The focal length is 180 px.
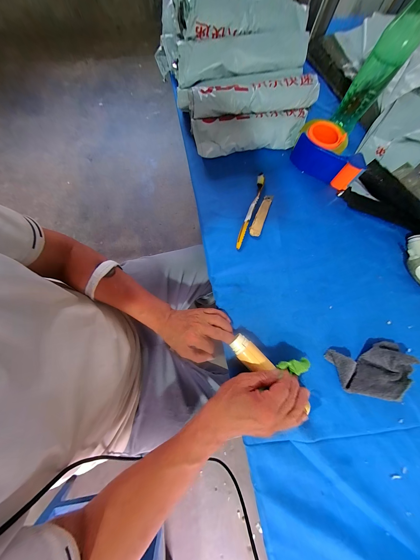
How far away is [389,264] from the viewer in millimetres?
381

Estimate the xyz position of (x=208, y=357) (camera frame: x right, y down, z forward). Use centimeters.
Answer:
(-0.2, 14.5, 34.0)

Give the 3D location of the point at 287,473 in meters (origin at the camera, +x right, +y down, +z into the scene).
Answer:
(0.123, 0.305, 0.286)

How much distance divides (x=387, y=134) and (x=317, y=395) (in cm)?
62.5

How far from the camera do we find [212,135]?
39.5 centimetres

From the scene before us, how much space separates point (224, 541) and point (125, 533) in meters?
0.933

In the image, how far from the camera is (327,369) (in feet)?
1.069

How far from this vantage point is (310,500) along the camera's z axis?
278 mm

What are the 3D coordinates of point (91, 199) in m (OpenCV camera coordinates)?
(-0.790, -0.532, 1.207)

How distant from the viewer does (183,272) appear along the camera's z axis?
0.478 metres

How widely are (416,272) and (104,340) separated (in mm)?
604

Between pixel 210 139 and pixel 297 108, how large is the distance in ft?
0.677

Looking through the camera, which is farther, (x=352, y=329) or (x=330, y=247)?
(x=330, y=247)

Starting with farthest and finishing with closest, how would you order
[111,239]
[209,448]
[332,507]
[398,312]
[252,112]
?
1. [111,239]
2. [252,112]
3. [398,312]
4. [332,507]
5. [209,448]

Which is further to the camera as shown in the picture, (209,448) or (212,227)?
(212,227)

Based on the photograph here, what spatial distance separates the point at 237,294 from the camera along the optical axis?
0.352m

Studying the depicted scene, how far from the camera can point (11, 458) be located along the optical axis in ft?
0.540

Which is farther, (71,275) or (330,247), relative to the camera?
(330,247)

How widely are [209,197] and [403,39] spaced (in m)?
0.397

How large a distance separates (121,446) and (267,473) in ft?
0.890

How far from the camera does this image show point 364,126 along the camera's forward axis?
0.457 m

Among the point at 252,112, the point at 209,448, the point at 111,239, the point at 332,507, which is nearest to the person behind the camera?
the point at 209,448

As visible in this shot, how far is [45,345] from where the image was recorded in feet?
0.827
